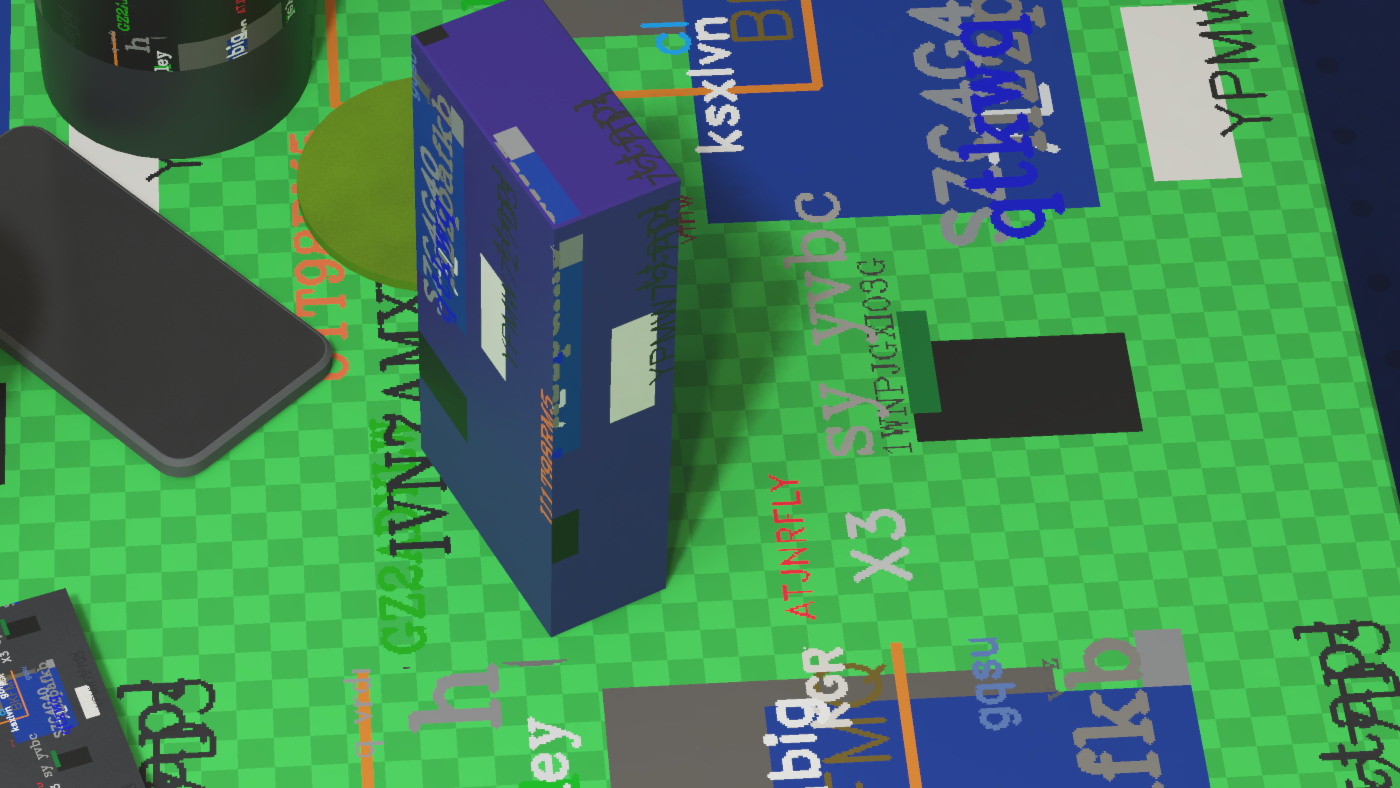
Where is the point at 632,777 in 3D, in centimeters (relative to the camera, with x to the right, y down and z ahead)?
(-1.9, 11.1, 137.7)

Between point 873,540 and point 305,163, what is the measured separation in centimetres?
23.2

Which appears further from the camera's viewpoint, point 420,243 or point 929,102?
point 929,102

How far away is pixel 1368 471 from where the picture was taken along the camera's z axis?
146.0 cm

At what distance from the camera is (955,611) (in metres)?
1.420

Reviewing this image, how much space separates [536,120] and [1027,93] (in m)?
0.304

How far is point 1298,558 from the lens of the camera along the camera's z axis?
4.713 feet

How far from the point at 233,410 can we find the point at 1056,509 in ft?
0.826

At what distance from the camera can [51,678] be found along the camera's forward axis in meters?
1.378

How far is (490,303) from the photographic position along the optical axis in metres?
1.344

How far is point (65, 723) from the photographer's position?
4.487 feet

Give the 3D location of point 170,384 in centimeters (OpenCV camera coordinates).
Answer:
(-16.2, -0.3, 145.8)

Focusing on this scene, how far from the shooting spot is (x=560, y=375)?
4.331ft

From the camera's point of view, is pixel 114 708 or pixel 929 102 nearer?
pixel 114 708

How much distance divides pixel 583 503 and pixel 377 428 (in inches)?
4.48

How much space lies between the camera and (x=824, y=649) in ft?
4.622
